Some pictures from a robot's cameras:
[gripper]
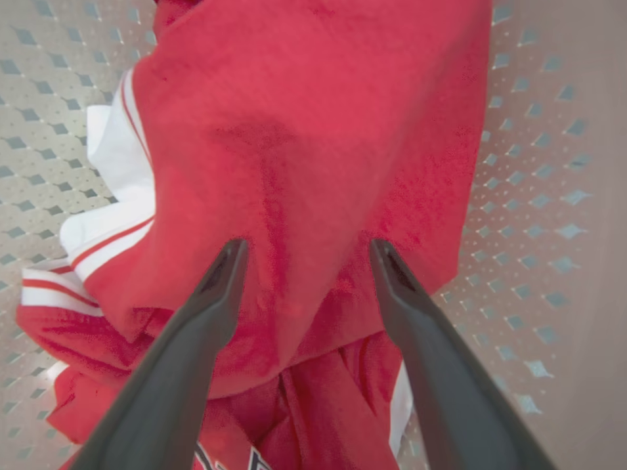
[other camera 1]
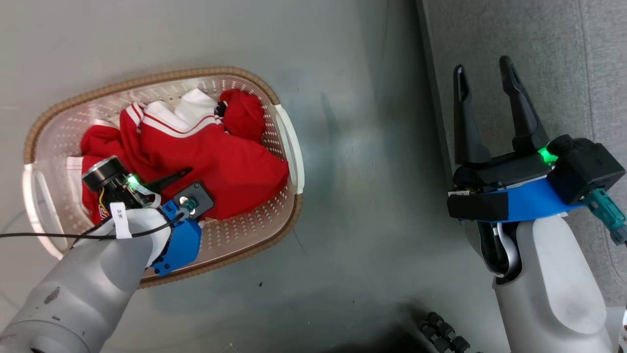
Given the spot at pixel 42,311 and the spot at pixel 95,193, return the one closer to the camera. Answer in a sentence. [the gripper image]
Out of the spot at pixel 42,311 and the spot at pixel 95,193, closest to the camera is the spot at pixel 42,311.
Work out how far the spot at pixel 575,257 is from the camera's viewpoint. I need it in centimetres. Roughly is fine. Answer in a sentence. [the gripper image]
The z-distance from the camera to the spot at pixel 575,257 is 10cm.
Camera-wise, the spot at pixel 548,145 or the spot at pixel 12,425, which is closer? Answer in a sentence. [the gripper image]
Of the spot at pixel 548,145 and the spot at pixel 12,425, nearest the camera position is the spot at pixel 548,145.
